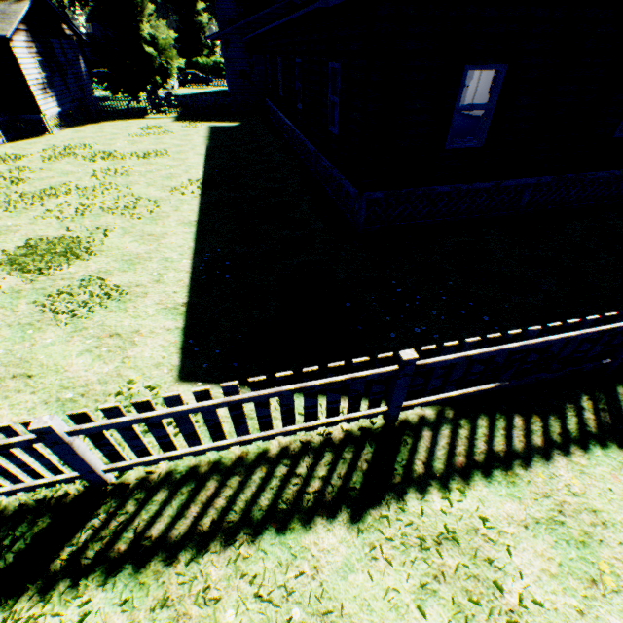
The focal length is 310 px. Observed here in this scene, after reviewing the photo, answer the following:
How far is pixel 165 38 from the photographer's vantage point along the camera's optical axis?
23.4m

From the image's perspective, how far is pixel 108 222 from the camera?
9.11 m

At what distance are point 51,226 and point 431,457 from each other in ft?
36.5

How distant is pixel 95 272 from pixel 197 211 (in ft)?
12.1

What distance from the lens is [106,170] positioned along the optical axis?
13.0 m

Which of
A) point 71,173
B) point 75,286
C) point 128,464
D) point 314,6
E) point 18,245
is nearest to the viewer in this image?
point 128,464

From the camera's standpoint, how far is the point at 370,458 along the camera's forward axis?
382 centimetres

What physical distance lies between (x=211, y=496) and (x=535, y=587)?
3294 mm

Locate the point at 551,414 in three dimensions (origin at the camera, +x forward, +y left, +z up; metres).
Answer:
(4.26, -3.28, -1.41)

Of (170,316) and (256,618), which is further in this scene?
(170,316)

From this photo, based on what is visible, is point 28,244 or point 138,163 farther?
point 138,163

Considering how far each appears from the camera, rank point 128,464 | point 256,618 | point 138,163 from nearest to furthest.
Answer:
point 256,618
point 128,464
point 138,163

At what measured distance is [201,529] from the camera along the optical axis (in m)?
3.26

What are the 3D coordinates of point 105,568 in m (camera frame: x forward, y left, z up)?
(2.96, 1.95, -2.43)

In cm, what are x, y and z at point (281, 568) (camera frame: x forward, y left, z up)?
(301, 29, -248)

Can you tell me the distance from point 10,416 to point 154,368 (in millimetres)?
1858

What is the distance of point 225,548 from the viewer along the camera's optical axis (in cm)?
313

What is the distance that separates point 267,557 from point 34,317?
599 centimetres

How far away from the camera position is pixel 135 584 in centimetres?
292

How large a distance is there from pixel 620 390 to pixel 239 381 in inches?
220

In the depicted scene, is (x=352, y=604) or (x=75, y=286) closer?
(x=352, y=604)

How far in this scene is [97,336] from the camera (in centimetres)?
547

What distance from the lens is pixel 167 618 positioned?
2.70m
